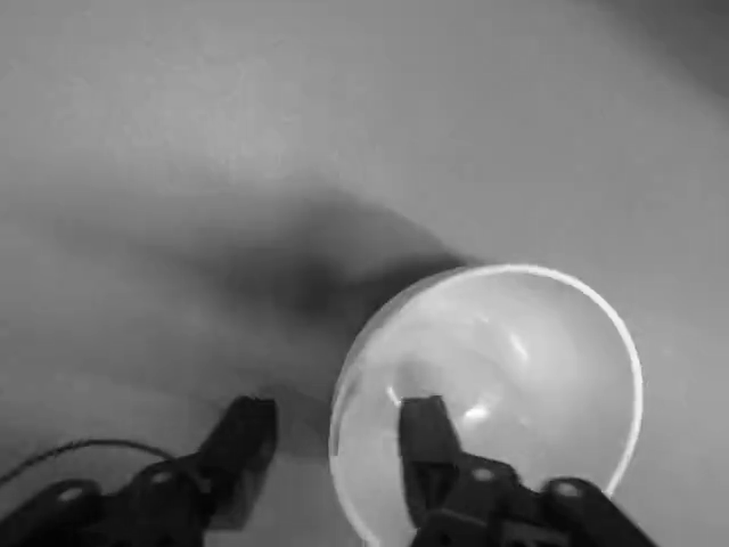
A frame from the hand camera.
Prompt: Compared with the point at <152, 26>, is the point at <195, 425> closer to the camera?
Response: Nope

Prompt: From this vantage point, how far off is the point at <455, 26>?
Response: 19 cm

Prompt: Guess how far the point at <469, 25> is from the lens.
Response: 19 cm

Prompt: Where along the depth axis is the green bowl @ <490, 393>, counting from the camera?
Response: 19 cm

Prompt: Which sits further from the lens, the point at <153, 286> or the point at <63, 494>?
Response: The point at <153, 286>

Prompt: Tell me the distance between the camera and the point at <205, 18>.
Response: 16 cm

